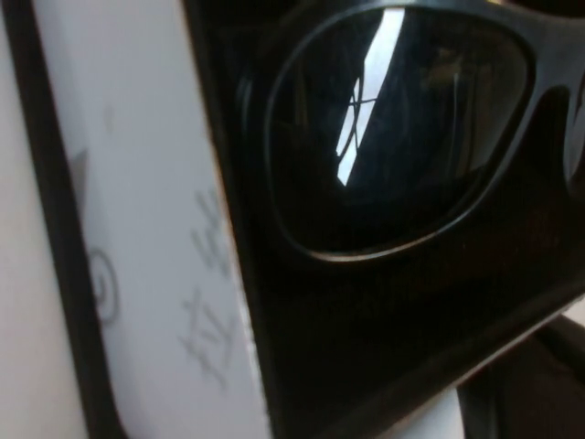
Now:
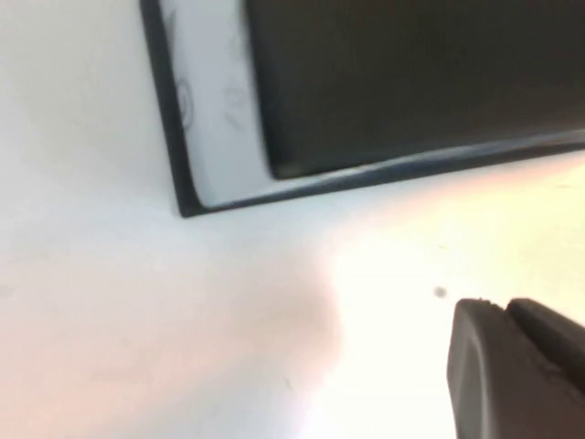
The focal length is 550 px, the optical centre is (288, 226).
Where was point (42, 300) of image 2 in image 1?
out of view
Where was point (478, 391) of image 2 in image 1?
on the gripper
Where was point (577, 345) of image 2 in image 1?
on the gripper
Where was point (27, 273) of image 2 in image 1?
out of view
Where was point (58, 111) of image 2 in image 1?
out of view
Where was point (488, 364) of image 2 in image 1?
on the gripper
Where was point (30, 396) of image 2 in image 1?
out of view
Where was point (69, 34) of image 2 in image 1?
out of view
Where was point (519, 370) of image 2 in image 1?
on the gripper
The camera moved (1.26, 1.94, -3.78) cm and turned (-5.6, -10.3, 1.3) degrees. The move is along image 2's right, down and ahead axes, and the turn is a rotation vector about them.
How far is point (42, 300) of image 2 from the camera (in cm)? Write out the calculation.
Same point in image 1: out of view, so can't triangulate
Estimated depth ≈ 11.6 cm
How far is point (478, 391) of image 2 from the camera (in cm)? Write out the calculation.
Same point in image 1: it moves with the camera, so can't triangulate
Estimated depth ≈ 7.5 cm
